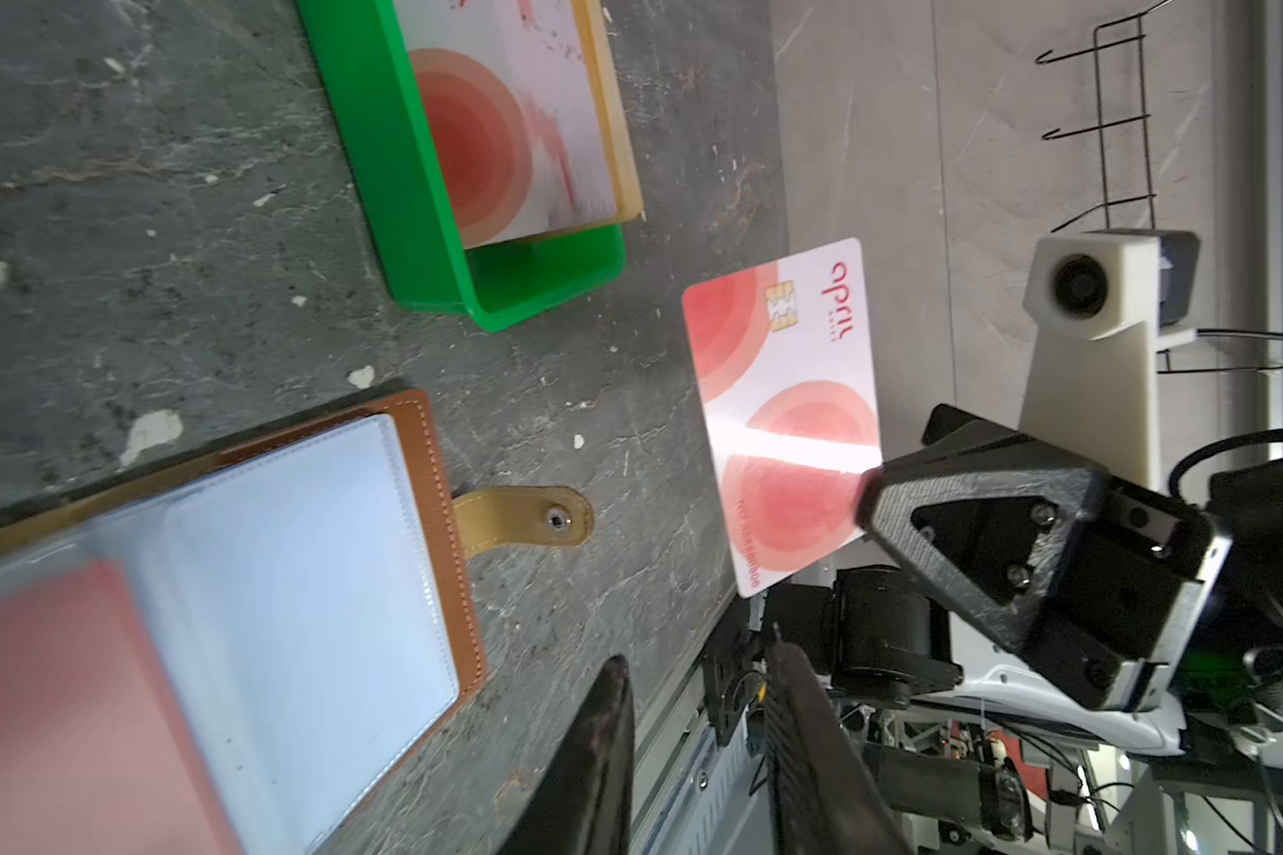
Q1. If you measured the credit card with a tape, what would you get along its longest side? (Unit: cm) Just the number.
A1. 8.4

